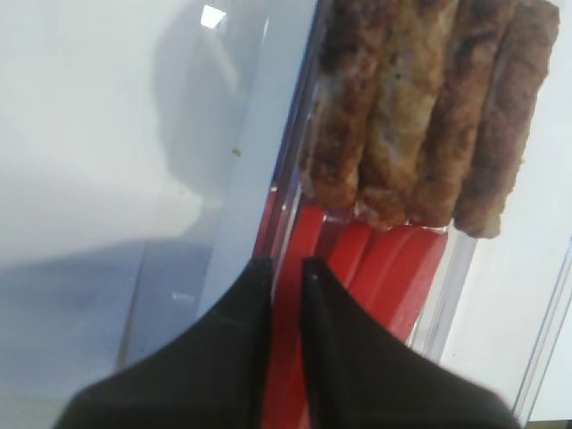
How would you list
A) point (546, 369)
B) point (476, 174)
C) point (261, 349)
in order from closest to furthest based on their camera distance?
1. point (261, 349)
2. point (476, 174)
3. point (546, 369)

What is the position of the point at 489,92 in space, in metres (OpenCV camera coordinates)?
(0.060, -0.032, 0.131)

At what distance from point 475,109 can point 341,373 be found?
0.291ft

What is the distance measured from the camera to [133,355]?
0.564ft

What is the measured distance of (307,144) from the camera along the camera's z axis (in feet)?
0.360

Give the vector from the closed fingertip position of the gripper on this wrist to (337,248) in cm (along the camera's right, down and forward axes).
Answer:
(1.6, -1.0, 1.7)

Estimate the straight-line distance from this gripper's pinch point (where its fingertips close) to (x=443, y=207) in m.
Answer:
0.059

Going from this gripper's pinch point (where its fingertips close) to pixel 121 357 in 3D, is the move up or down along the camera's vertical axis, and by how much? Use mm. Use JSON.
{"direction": "down", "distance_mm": 35}

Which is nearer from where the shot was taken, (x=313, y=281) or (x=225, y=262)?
(x=313, y=281)

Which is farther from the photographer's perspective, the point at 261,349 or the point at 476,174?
the point at 476,174

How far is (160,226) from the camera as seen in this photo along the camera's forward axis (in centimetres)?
16.6

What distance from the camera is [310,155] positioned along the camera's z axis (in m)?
0.110

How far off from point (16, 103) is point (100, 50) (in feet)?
0.103

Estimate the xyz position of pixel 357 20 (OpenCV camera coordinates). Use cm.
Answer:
(1.5, -3.8, 9.3)

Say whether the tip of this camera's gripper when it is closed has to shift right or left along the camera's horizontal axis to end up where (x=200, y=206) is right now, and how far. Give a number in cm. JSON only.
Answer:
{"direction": "left", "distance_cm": 3.4}

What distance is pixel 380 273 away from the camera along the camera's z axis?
14.4 cm

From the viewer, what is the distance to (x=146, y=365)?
0.066 meters

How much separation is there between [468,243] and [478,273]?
20 mm

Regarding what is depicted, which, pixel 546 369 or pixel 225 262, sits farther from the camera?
pixel 546 369

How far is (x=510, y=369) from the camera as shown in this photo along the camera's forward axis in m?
0.258

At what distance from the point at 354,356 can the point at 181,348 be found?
28mm

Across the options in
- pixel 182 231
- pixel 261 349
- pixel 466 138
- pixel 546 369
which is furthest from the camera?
pixel 546 369

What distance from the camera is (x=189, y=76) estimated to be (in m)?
0.158

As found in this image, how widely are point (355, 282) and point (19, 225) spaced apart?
0.114m

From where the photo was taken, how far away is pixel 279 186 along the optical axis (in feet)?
0.471

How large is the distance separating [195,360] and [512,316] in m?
0.234

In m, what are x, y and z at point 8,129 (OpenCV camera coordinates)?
(-0.090, -0.023, 0.142)
